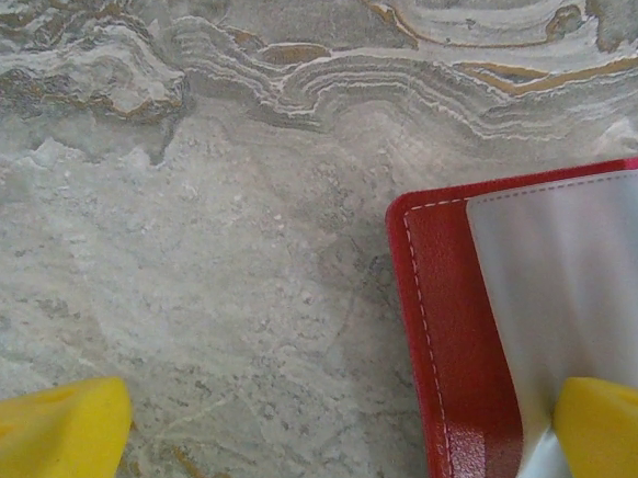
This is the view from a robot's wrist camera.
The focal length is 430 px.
**Given 1.9 inches, is point [308, 309] nearer the camera than that? Return a boolean.**
False

**Give the depth of point [408, 239] relative to the camera.**
Somewhere near 3.7 inches.

**Along the viewing direction, how far away is point [266, 416]?**
Point [266, 416] sits about 3.9 inches away.

**What depth would a depth sensor at the camera report for point [185, 205]?**
About 4.1 inches from the camera.

**What's the depth to point [395, 334]?**
About 3.9 inches.

**What's the distance between point [395, 334] and point [2, 268]?**
It's about 3.8 inches.

**Could you work out the distance between point [266, 416] and point [408, 239]?**
It's about 2.1 inches.

